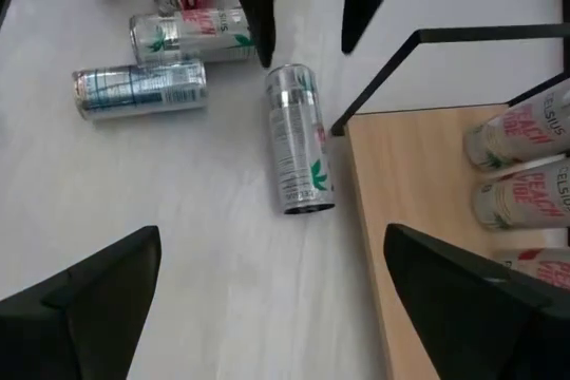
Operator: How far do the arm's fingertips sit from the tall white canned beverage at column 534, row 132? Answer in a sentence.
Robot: The gap from the gripper tips to the tall white canned beverage at column 534, row 132 is around 31.5 cm.
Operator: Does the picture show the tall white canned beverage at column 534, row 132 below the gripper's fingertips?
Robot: No.
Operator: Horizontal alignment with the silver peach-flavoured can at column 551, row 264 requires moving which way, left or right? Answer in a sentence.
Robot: Relative to the end effector, the silver peach-flavoured can at column 551, row 264 falls on the right.
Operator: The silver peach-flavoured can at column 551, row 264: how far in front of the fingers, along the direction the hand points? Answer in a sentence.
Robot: Moving straight along its axis, the tool tip reaches the level of the silver peach-flavoured can at column 551, row 264 after 15.2 cm.
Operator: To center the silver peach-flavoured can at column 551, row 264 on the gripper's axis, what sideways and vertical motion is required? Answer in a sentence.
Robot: It's 25.3 cm to the right and 10.4 cm down in the gripper's frame.
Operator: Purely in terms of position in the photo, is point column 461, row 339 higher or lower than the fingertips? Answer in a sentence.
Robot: Point column 461, row 339 is lower in the photo.
